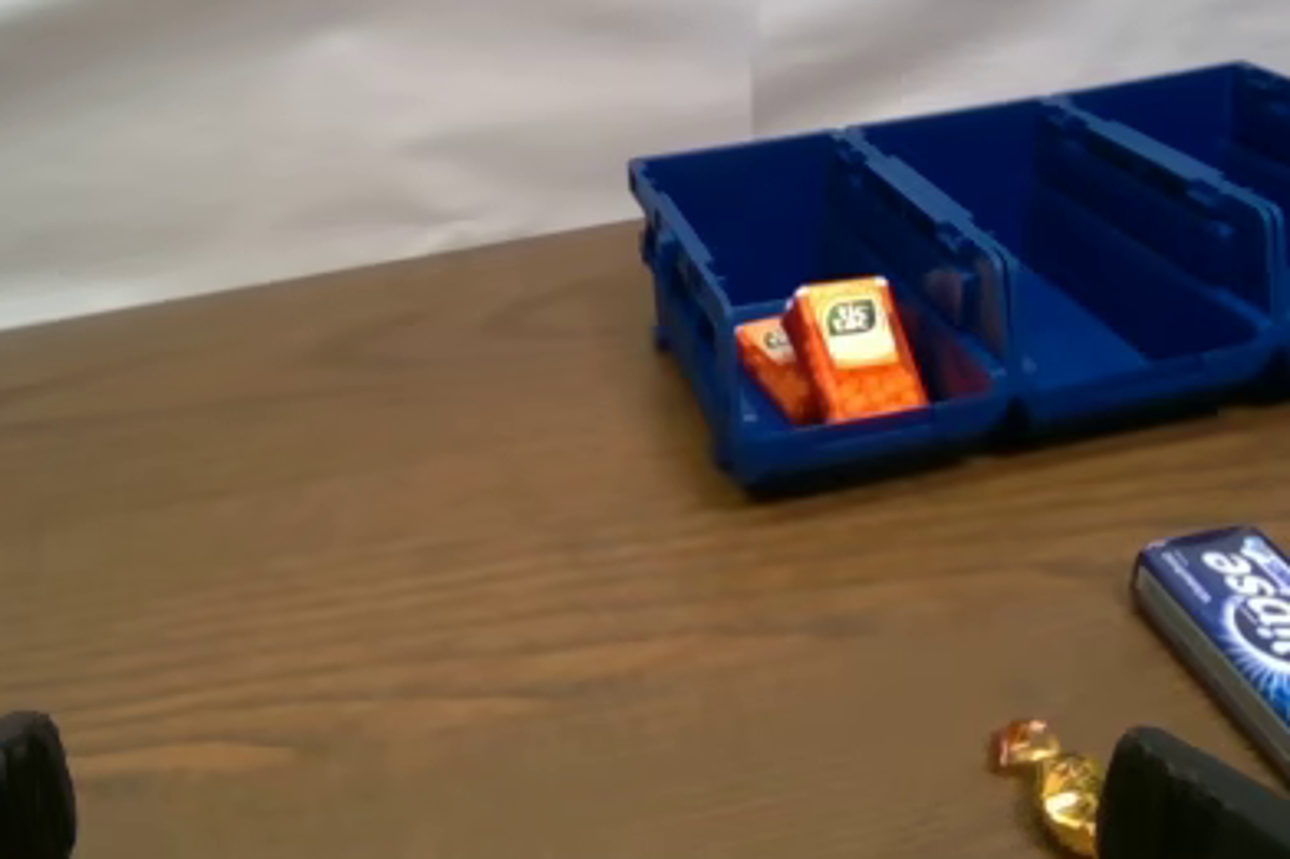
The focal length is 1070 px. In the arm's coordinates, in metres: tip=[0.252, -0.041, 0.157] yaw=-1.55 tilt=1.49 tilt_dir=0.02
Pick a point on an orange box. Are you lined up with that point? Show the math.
Orange box: pixel (844, 330)
Going straight down, the gripper lands: below the picture
Offset right in the picture ~ 0.076 m
Offset up in the picture ~ 0.290 m
Picture right, in the arm's axes = (cos(yaw), sin(yaw)) = (cos(-1.55), sin(-1.55)) = (0.021, -1.000)
Picture up, in the arm's axes = (-sin(yaw), cos(yaw)) = (1.000, 0.021)
Move = offset right * picture right + offset up * picture up = 0.076 * (0.021, -1.000) + 0.290 * (1.000, 0.021) = (0.292, -0.070) m
Goal = tip + move = (0.252, -0.041) + (0.292, -0.070) = (0.544, -0.111) m
Distance to move = sqrt(0.292**2 + (-0.070)**2) = 0.300 m
Lined up (within 0.02 m)? 0.300 >= 0.02, so no
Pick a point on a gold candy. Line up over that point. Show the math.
Gold candy: pixel (1028, 752)
Going straight down, the gripper lands: below the picture
Offset right in the picture ~ 0.100 m
Offset up in the picture ~ 0.134 m
Picture right, in the arm's axes = (cos(yaw), sin(yaw)) = (cos(-1.55), sin(-1.55)) = (0.021, -1.000)
Picture up, in the arm's axes = (-sin(yaw), cos(yaw)) = (1.000, 0.021)
Move = offset right * picture right + offset up * picture up = 0.100 * (0.021, -1.000) + 0.134 * (1.000, 0.021) = (0.136, -0.097) m
Goal = tip + move = (0.252, -0.041) + (0.136, -0.097) = (0.388, -0.138) m
Distance to move = sqrt(0.136**2 + (-0.097)**2) = 0.167 m
Already lined up (within 0.02 m)? 0.167 >= 0.02, so no
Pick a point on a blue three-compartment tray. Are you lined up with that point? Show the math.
Blue three-compartment tray: pixel (1153, 241)
Going straight down, the gripper lands: below the picture
Offset right in the picture ~ 0.206 m
Offset up in the picture ~ 0.345 m
Picture right, in the arm's axes = (cos(yaw), sin(yaw)) = (cos(-1.55), sin(-1.55)) = (0.021, -1.000)
Picture up, in the arm's axes = (-sin(yaw), cos(yaw)) = (1.000, 0.021)
Move = offset right * picture right + offset up * picture up = 0.206 * (0.021, -1.000) + 0.345 * (1.000, 0.021) = (0.349, -0.199) m
Goal = tip + move = (0.252, -0.041) + (0.349, -0.199) = (0.601, -0.240) m
Distance to move = sqrt(0.349**2 + (-0.199)**2) = 0.402 m
Lined up (within 0.02 m)? 0.402 >= 0.02, so no
